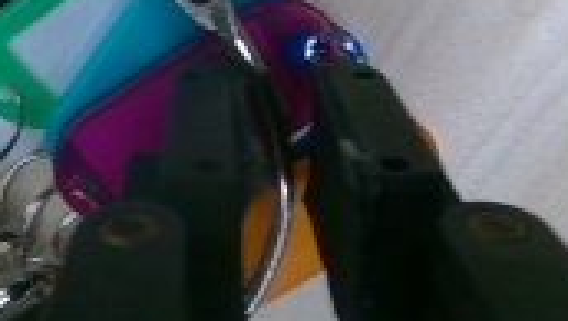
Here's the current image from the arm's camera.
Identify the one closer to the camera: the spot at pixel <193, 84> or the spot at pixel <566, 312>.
spot at pixel <566, 312>
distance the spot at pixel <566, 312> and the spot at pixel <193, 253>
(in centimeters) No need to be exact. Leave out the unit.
3
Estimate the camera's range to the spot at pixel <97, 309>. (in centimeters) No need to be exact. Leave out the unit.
6
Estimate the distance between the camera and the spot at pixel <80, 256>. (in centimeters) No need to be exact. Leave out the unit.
6
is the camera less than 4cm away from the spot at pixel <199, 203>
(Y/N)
N
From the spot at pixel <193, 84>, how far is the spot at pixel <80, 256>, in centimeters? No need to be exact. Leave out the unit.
3
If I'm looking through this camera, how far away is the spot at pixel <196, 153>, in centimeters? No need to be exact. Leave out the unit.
7
